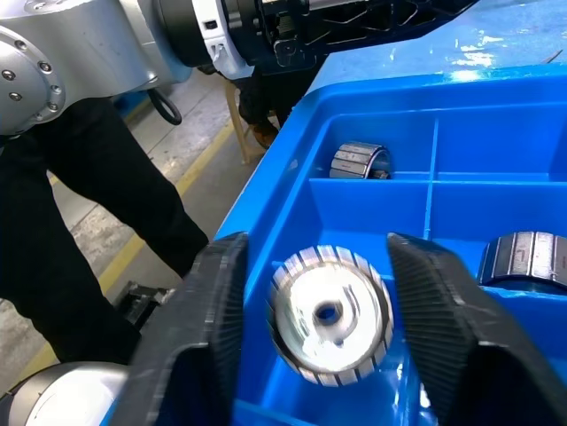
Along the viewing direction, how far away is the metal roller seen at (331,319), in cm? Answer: It's about 9.8 cm away.
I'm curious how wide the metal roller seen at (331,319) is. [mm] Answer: Maybe 34 mm.
